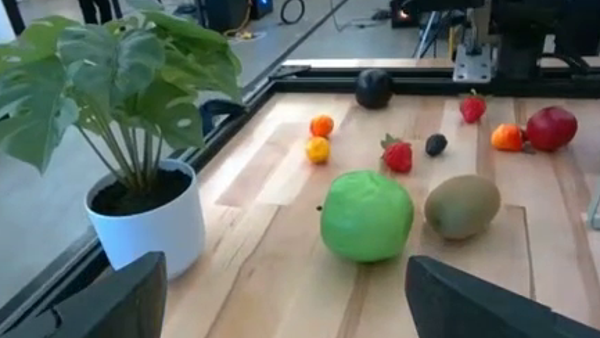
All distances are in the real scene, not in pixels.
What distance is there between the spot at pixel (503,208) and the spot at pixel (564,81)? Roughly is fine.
12 in.
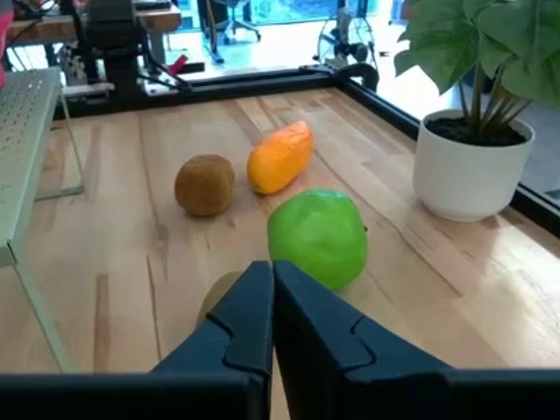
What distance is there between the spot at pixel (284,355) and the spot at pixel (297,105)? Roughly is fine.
26 in.
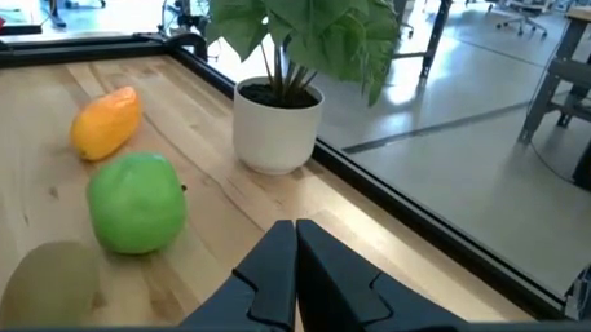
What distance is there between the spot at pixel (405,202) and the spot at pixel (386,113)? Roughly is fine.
105 in.
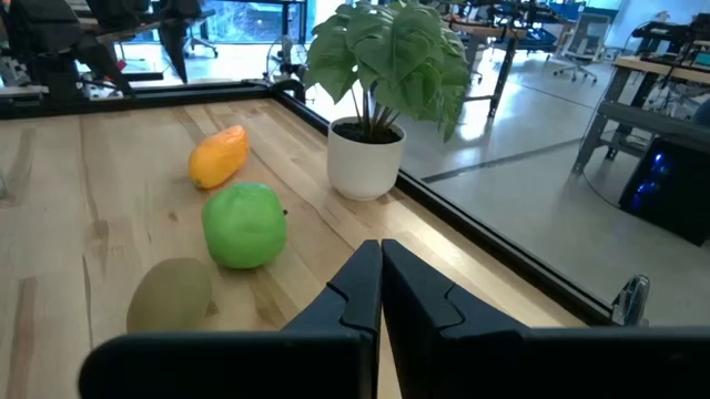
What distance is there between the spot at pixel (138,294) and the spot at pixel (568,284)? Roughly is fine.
15 in.
